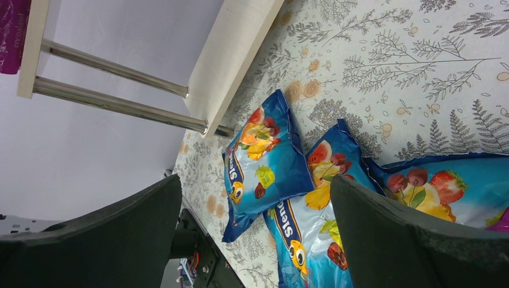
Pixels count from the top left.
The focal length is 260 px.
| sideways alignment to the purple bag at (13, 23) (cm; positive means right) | -29.3 |
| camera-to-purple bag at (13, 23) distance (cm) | 31.1 |
